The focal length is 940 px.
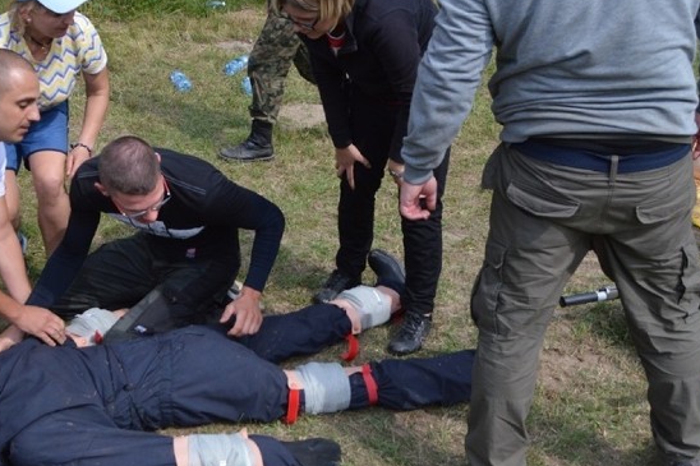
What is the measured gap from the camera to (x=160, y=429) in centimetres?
335

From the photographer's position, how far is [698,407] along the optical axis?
114 inches

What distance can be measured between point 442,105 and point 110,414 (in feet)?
5.23

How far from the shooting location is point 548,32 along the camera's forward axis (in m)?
2.40

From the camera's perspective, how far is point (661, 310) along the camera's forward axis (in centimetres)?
276

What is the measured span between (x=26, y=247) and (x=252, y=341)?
1532 mm

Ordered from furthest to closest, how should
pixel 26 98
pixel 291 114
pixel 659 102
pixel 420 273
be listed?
pixel 291 114 > pixel 420 273 > pixel 26 98 > pixel 659 102

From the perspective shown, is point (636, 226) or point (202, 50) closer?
point (636, 226)

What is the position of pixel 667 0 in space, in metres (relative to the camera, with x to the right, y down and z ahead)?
(0.80, -0.58, 2.38)

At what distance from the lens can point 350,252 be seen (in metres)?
4.30

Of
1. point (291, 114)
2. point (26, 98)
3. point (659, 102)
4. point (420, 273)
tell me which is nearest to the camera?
point (659, 102)

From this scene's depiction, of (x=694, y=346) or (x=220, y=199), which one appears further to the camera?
(x=220, y=199)

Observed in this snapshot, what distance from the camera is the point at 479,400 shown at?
284 centimetres

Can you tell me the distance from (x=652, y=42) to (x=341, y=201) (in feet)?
6.59

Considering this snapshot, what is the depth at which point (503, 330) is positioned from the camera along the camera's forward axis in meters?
2.74

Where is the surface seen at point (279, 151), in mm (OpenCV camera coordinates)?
(-464, -534, 6102)

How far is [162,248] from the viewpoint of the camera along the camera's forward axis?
3.95 metres

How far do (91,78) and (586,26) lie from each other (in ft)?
8.82

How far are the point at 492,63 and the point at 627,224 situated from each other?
6194 mm

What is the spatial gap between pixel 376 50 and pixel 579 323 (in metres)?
1.58

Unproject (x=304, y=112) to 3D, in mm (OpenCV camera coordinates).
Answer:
(-335, -886, 6892)

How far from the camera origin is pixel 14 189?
4297 millimetres

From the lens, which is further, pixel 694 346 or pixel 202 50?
pixel 202 50
